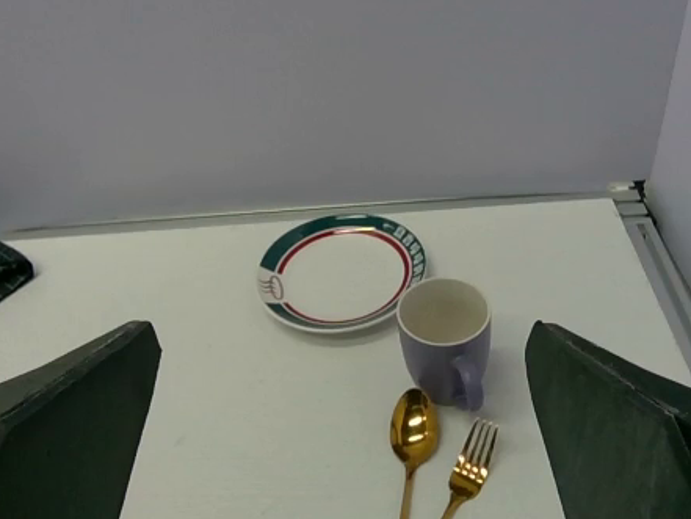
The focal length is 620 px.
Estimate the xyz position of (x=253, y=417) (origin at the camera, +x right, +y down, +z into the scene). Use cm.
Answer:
(-8.9, 15.3, 59.8)

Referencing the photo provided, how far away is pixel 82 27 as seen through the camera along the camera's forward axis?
0.704 metres

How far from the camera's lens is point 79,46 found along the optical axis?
72.0 centimetres

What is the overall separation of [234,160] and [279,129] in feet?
0.273

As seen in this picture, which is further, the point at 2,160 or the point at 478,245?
the point at 2,160

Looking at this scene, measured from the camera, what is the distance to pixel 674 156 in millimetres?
721

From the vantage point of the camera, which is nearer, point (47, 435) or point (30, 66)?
point (47, 435)

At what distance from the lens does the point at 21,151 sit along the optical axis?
833 millimetres

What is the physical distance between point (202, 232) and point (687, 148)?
600mm

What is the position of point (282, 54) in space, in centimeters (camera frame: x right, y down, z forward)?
(-7.3, -24.0, 71.6)

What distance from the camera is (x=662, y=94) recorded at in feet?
2.380

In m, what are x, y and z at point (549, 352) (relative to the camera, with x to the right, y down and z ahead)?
(0.044, 0.020, 0.133)

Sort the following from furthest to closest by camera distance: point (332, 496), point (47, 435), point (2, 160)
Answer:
point (2, 160) > point (332, 496) > point (47, 435)

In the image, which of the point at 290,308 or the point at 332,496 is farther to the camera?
the point at 290,308

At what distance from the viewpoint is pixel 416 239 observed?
743mm

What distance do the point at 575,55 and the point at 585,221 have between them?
19.7cm

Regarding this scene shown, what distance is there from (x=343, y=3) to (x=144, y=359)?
61.2 centimetres

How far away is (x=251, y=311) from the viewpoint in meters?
0.710

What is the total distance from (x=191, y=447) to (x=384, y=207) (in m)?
0.415

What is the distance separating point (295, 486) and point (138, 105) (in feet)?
1.666

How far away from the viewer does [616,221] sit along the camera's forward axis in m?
0.748

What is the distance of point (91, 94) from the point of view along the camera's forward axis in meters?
0.766

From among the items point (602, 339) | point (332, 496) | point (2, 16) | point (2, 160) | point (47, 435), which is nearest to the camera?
point (47, 435)
